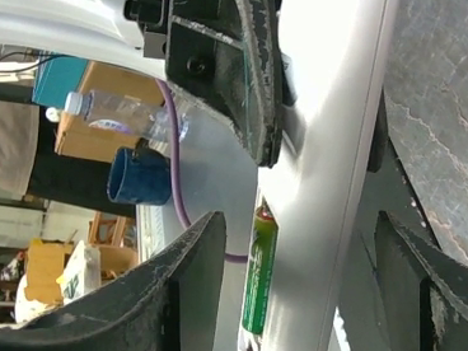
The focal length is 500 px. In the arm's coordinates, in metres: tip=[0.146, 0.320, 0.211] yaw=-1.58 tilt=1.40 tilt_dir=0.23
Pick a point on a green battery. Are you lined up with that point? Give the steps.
Green battery: at (263, 232)
Spot straight below the gripper: (298, 220)
Error right in the image ~ 0.000 m
Error up in the image ~ -0.005 m
Image right, in the arm's axes = (cos(yaw), sin(yaw)) = (cos(-1.58), sin(-1.58)) = (-0.009, -1.000)
Image up, in the arm's axes = (-sin(yaw), cos(yaw)) = (1.000, -0.009)
Move = error right * image right + error up * image up = 0.000 * (-0.009, -1.000) + (-0.005) * (1.000, -0.009) = (-0.005, 0.000) m
New position = tip + move = (0.146, 0.320) + (-0.005, 0.000) = (0.141, 0.320) m
Length of the move = sqrt((-0.005)**2 + 0.000**2) = 0.005 m
Lined up (within 0.02 m)? 0.005 < 0.02, so yes
